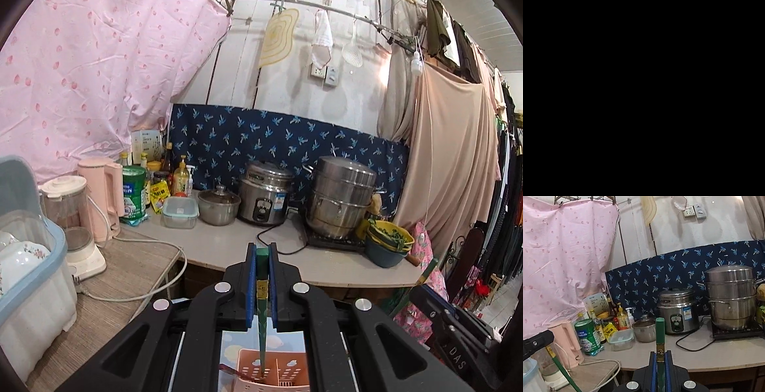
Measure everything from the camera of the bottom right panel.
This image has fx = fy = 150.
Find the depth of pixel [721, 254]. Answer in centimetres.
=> It's about 90.9 cm away.
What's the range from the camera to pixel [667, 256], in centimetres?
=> About 106.0 cm from the camera.
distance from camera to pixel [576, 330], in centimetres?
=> 79.2 cm from the camera.
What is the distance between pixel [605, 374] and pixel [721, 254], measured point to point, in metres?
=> Best guess: 1.002 m.
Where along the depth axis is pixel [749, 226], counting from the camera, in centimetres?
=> I'd say 86.8 cm.
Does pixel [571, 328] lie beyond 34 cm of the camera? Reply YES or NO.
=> YES.
